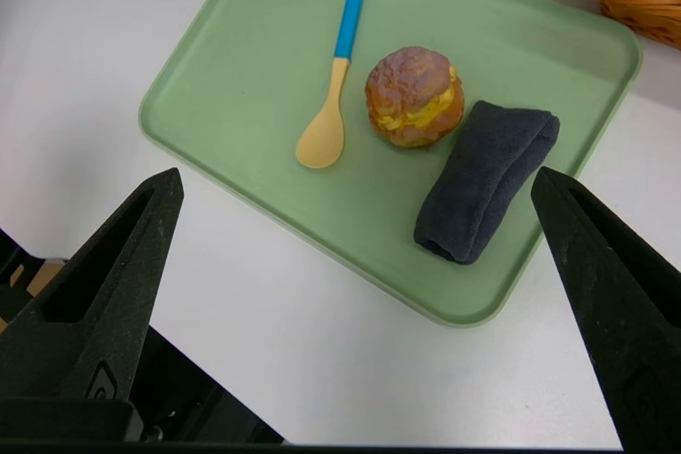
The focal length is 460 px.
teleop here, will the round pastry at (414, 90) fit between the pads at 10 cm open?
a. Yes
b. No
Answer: a
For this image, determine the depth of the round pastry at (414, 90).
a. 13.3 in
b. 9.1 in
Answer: a
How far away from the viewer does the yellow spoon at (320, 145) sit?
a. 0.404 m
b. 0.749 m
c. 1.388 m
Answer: a
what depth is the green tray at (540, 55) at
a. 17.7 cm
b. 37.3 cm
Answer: b
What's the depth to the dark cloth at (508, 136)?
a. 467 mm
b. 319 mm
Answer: b
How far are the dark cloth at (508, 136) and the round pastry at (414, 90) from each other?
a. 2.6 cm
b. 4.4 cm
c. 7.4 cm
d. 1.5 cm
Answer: c
